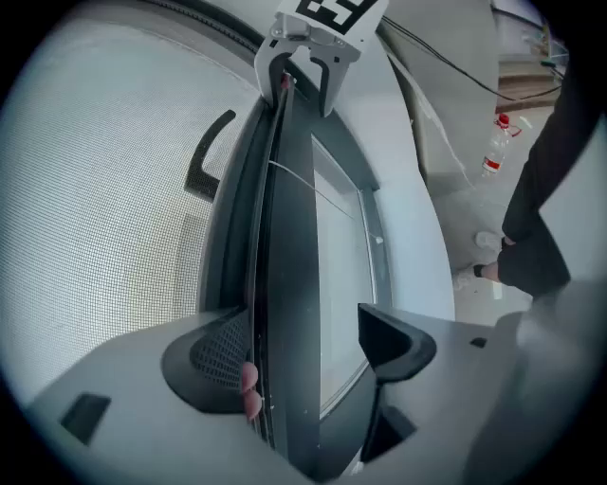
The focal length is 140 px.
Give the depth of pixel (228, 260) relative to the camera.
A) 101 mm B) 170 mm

A

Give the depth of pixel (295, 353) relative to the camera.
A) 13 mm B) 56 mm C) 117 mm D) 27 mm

C

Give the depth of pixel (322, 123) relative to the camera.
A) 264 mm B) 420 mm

B

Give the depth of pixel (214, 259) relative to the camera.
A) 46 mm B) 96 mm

B

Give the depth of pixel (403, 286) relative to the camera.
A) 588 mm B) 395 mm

A

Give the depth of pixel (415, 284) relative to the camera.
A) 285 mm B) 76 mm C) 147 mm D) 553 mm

D

